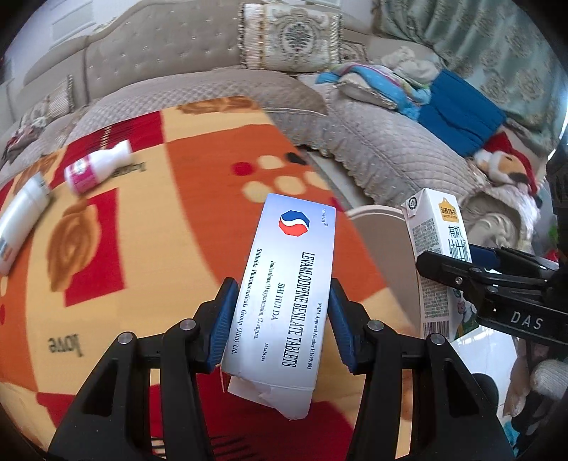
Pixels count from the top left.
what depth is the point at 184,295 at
18.9cm
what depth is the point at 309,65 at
124.4cm
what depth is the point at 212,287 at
19.8cm
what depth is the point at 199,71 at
115.3cm
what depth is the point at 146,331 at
16.3cm
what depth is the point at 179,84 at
92.0cm
